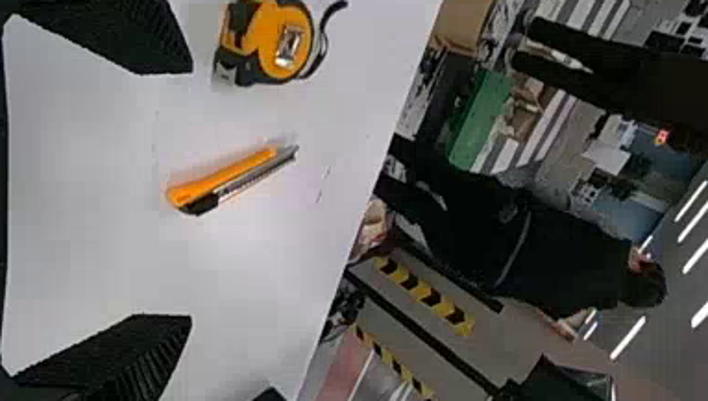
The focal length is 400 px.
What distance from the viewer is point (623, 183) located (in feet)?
34.04

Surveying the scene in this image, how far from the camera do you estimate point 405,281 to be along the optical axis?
111.07 inches

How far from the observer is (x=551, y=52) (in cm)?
322.9

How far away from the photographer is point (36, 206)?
28.5 cm

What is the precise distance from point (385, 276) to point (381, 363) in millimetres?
2253

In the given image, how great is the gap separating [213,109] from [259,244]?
21.1 cm

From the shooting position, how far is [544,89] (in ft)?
11.30

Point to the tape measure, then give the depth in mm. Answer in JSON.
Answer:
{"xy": [281, 47], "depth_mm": 330}

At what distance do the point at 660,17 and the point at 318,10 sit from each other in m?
6.63

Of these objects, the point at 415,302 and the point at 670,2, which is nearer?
the point at 415,302

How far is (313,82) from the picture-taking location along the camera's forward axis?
0.44 meters

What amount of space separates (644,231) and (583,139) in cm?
504.3

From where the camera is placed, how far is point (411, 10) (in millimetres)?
504

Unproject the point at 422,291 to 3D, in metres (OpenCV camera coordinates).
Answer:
(0.464, 0.620, 2.766)

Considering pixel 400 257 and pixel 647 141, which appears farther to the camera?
pixel 647 141

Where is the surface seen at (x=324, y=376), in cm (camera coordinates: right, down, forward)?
(-25.8, 151.1, 345.1)

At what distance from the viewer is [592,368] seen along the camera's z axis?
8.418 feet

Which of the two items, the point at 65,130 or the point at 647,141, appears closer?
the point at 65,130
